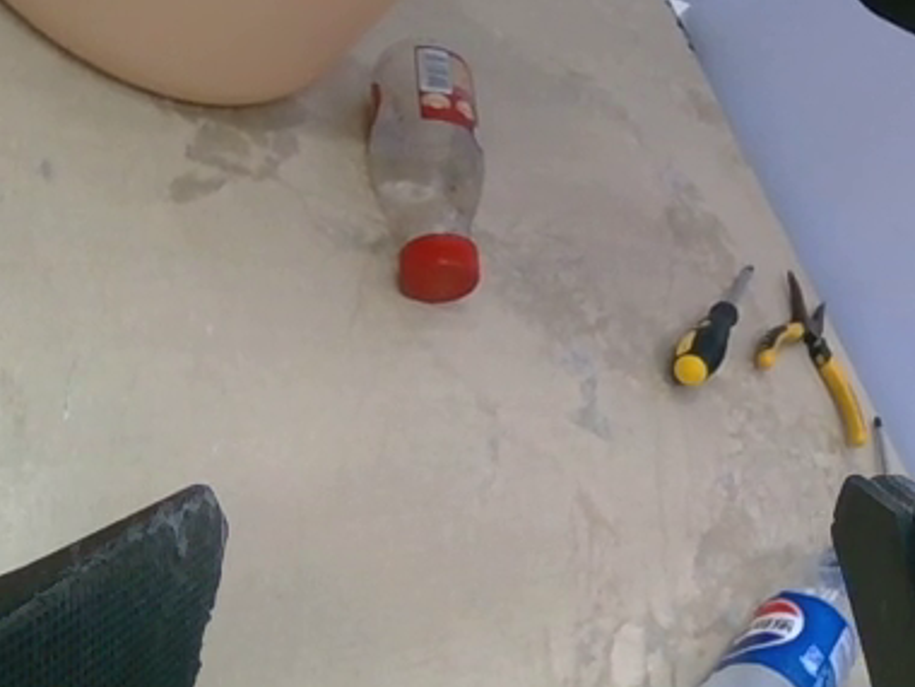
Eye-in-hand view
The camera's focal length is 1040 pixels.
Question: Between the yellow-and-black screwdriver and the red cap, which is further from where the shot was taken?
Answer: The yellow-and-black screwdriver.

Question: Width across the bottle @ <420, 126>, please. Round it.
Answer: 6 centimeters.

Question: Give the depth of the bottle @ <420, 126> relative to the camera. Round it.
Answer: 54 centimeters.

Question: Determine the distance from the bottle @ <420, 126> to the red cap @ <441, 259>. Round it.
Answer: 8 centimeters.

